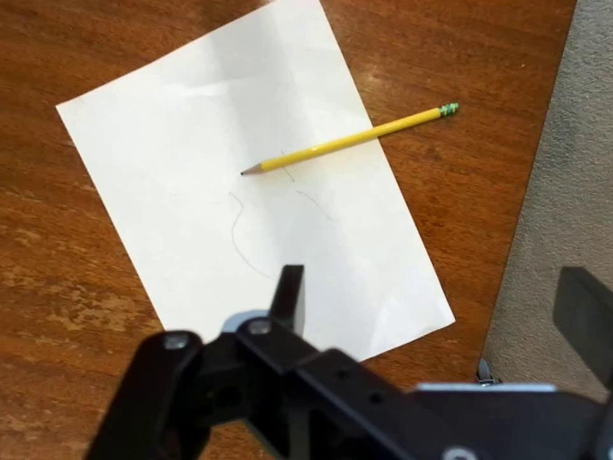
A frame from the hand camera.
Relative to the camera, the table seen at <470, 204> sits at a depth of 14.1 inches.
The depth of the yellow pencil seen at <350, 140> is 14.2 inches.
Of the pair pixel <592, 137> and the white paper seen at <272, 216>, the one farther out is pixel <592, 137>.
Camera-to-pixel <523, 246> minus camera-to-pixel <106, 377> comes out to 29.1 inches.
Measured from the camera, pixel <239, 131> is 14.5 inches away.
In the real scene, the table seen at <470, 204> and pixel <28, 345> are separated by 14.6 inches, point to point.
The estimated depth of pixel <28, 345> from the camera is 15.5 inches.
